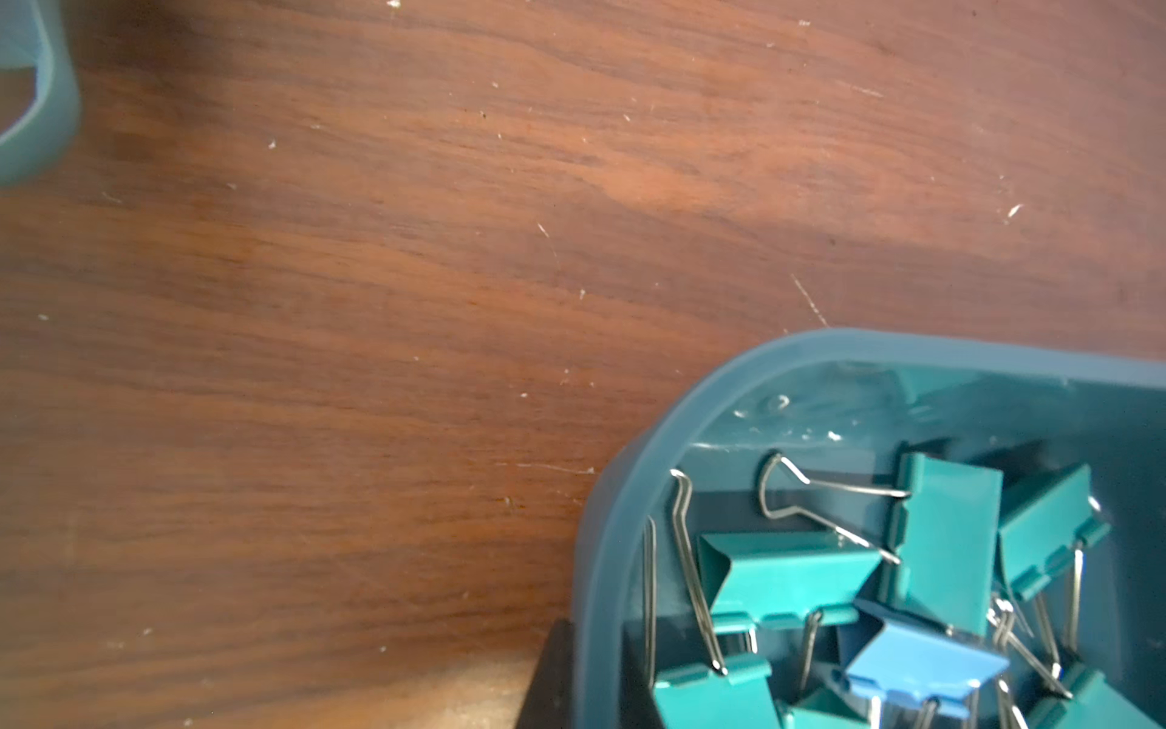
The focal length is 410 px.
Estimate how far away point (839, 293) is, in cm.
16.1
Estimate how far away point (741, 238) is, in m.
0.15
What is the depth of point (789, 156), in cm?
16.1
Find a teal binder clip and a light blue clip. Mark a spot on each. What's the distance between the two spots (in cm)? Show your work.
Teal binder clip: pixel (702, 694), depth ≈ 11.7 cm
Light blue clip: pixel (905, 664), depth ≈ 13.0 cm
Gap in the image plane ≈ 6.9 cm
Depth gap = 13.0 − 11.7 = 1.3 cm
Straight-line distance = √(gap in the image plane² + depth gap²) = √(6.9² + 1.3²) = 7.0 cm
